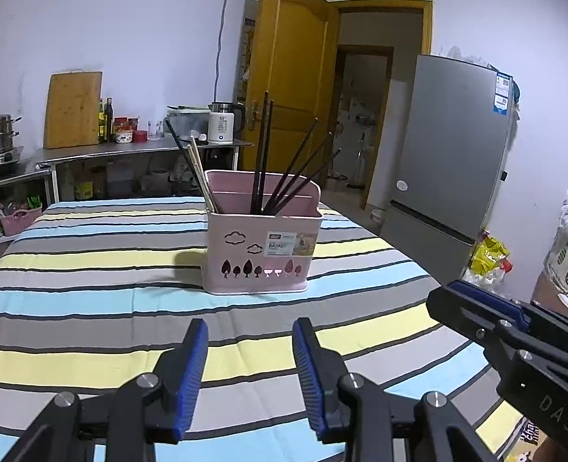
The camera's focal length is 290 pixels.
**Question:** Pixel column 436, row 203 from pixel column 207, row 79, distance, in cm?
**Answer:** 158.8 cm

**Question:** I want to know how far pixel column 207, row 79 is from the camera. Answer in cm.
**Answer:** 170.2 cm

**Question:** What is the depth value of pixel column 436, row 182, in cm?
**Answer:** 116.5 cm

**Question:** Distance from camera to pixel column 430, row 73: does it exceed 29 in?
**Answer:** yes

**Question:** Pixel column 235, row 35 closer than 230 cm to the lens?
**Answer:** yes

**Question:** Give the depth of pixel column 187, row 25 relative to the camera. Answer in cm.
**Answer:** 143.0 cm

